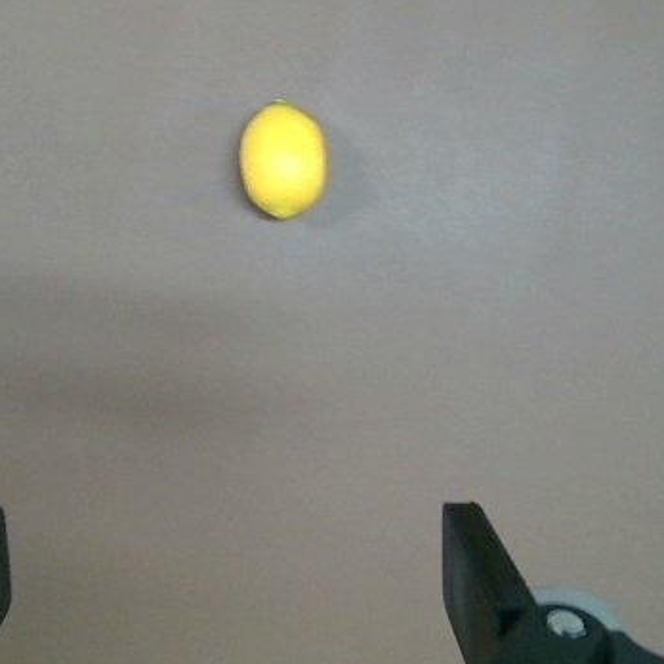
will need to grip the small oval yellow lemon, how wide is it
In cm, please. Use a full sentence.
In reality, the small oval yellow lemon is 6.2 centimeters wide.
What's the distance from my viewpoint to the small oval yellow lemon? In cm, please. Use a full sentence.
The scene depth at the small oval yellow lemon is 53.5 centimeters.
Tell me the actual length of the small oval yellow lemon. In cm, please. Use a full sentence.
Measured along its longest side, the small oval yellow lemon is about 8.7 centimeters.
